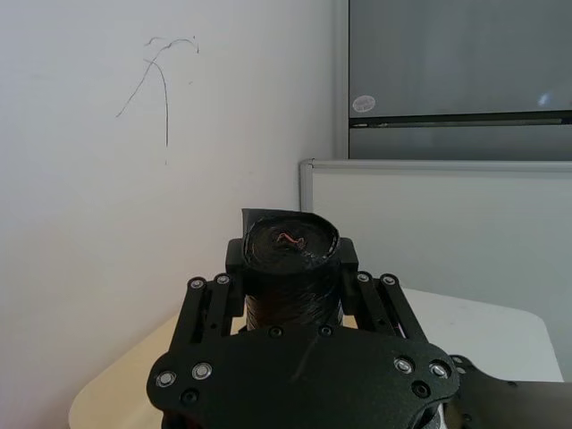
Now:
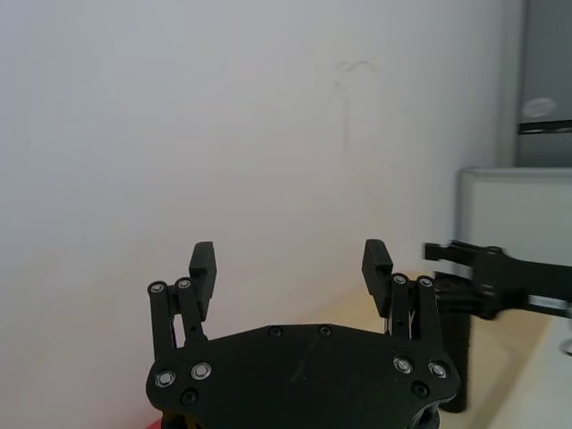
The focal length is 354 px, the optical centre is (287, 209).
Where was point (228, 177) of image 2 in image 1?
[56, 170]
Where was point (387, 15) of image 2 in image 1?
out of view
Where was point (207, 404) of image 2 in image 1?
on the gripper
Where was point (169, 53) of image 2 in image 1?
out of view
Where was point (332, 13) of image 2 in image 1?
out of view
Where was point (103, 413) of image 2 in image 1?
out of view
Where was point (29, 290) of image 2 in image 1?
out of view
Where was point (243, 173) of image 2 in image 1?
[79, 166]
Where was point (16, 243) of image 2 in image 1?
out of view
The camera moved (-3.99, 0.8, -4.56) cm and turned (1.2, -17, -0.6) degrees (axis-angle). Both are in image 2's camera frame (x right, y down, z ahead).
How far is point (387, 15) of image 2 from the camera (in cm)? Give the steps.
In image 1: out of view, so can't triangulate
Estimated depth ~ 57.8 cm
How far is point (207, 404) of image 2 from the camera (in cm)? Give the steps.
In image 1: it moves with the camera, so can't triangulate
Estimated depth ~ 10.3 cm
